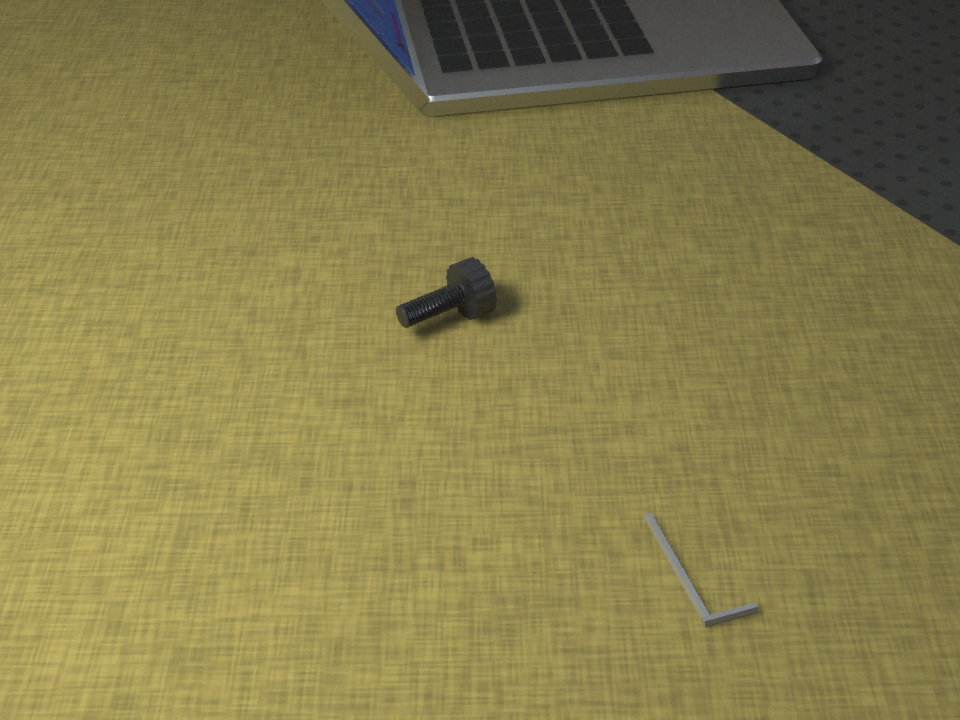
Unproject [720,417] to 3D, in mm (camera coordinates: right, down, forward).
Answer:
(90, 22, 505)

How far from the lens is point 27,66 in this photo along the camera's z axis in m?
0.723

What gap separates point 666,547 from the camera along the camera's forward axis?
452 mm

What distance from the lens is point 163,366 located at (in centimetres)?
53.2

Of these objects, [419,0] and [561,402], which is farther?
[419,0]

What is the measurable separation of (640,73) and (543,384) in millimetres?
230

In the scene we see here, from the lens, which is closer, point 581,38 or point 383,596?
point 383,596

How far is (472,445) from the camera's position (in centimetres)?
49.5

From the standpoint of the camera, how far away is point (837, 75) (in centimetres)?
70.1

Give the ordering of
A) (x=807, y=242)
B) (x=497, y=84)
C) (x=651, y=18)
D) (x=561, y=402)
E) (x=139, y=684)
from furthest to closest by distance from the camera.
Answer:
(x=651, y=18) → (x=497, y=84) → (x=807, y=242) → (x=561, y=402) → (x=139, y=684)

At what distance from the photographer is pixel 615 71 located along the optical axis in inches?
26.90

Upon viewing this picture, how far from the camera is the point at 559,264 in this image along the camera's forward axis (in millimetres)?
580

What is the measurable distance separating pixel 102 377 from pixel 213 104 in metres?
0.213

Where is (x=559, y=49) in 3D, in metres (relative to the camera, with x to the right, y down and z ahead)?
(0.041, -0.162, 0.700)

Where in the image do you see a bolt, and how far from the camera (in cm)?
(459, 293), 54.1 cm

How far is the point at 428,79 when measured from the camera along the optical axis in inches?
26.76

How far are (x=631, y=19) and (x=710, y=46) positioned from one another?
0.049 meters

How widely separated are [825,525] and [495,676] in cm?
13.0
